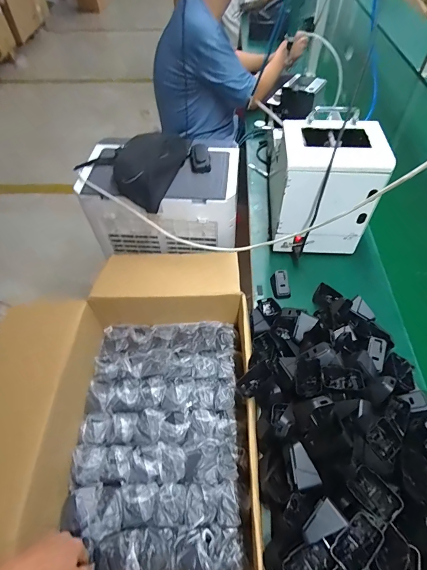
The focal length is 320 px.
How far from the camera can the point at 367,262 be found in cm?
86.8

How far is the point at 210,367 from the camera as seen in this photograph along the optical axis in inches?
30.88

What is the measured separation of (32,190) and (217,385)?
189.3cm

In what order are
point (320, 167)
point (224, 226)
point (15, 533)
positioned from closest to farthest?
point (15, 533), point (320, 167), point (224, 226)

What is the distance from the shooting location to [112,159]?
3.070 ft

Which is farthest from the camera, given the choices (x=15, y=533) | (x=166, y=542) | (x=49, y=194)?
(x=49, y=194)

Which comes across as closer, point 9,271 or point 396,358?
point 396,358

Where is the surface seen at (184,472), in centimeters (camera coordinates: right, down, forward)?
(-6.0, 38.4, 65.2)

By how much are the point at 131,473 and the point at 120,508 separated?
0.061m

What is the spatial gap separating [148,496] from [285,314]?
476 mm

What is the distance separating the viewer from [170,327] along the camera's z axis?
2.821 feet

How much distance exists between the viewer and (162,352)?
0.812 m

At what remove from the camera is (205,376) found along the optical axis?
2.528ft

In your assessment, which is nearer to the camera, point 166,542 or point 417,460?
point 417,460

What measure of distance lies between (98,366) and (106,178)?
0.496 meters

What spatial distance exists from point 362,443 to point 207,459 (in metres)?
0.314

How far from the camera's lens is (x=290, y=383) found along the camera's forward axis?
60.3 centimetres

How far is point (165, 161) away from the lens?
2.887ft

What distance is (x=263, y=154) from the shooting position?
4.020ft

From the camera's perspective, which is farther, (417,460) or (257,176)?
(257,176)

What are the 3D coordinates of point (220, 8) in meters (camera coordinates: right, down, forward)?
(0.026, -1.026, 1.231)

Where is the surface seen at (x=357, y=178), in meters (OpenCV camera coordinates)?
(0.310, -0.228, 0.695)

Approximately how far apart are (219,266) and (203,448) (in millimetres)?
431
